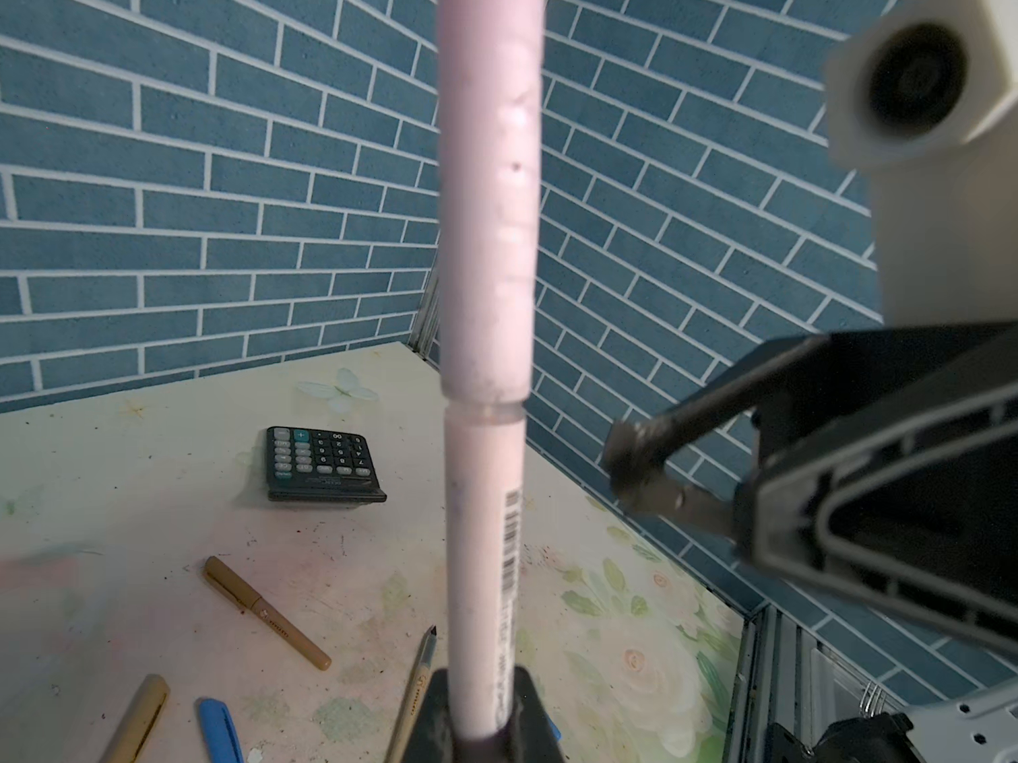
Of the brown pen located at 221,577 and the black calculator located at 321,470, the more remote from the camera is the black calculator.
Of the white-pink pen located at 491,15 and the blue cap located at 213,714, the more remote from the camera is the blue cap.
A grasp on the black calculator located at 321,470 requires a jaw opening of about 0.12 meters.
